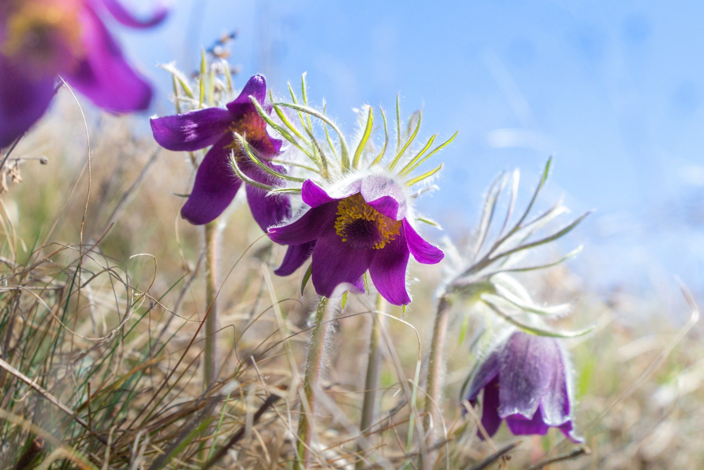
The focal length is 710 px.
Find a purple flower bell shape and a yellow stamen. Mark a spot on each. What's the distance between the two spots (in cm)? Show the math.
Purple flower bell shape: at (355, 237), depth ~ 18.8 cm
Yellow stamen: at (367, 214), depth ~ 18.7 cm
Difference in the image plane ~ 0.7 cm
Depth difference = 18.8 - 18.7 = 0.1 cm
Distance = sqrt(difference in the image plane**2 + depth difference**2) = sqrt(0.7**2 + 0.1**2) = 0.7 cm
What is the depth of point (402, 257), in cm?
19.0
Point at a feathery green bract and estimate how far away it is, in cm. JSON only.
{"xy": [364, 138], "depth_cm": 18.7}
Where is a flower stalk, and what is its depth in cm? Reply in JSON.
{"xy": [211, 301], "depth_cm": 21.8}
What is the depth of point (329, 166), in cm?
19.2
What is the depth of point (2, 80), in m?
0.170
